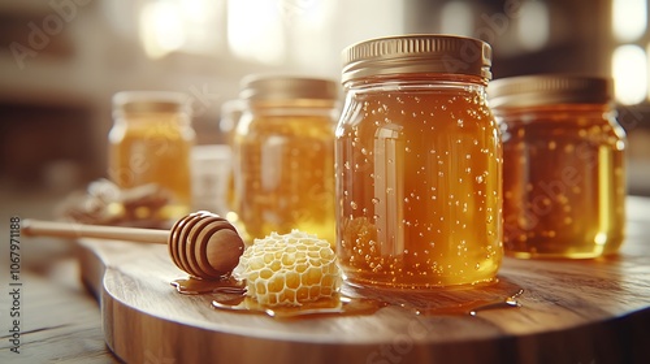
Q1. Tell me how far it is between the honeycomb piece at column 289, row 269 and the jar of golden honey at column 419, row 165. Use centimetres.
A1. 8.2

Q2. What's the minimum gripper opening that fits around the jar of golden honey at column 419, row 165, in centimetres?
A2. 8.1

Q3. Looking at the blurred jar in background at column 560, row 165, how wide is it, in centimetres?
A3. 6.9

Q4. Work out how long the blurred jar in background at column 560, row 165 is. Use centimetres.
A4. 10.7

